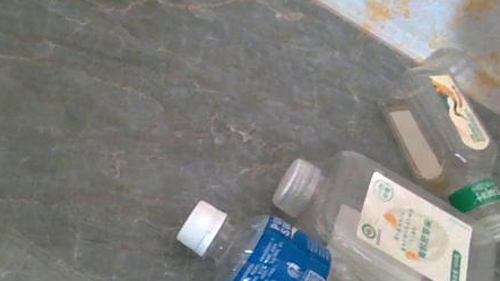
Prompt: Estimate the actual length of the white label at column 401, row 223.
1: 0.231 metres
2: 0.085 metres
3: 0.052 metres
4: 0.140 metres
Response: 2

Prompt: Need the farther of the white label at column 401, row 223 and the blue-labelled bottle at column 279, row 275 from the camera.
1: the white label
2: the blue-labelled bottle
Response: 1

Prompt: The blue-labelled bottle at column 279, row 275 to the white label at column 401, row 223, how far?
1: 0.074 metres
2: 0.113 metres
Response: 2

